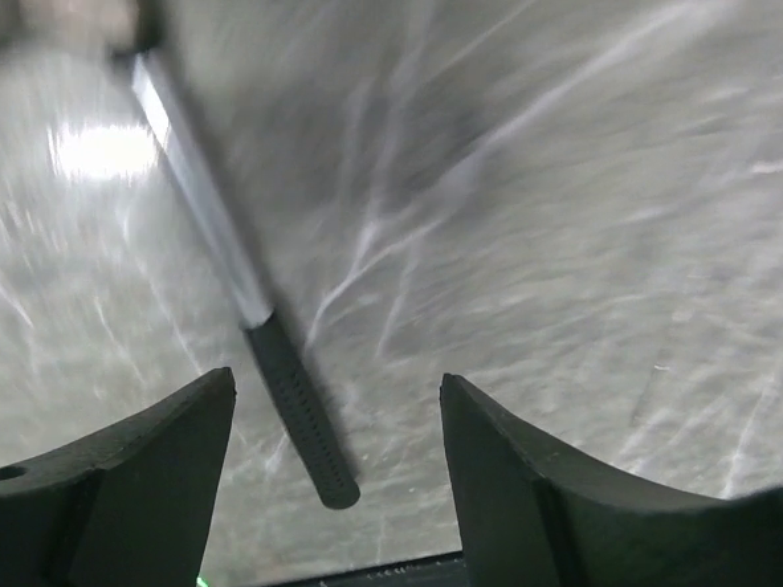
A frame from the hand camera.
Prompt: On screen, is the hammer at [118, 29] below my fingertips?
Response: no

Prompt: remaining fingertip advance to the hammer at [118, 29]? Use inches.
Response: about 2.4 inches

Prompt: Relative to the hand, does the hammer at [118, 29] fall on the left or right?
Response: left

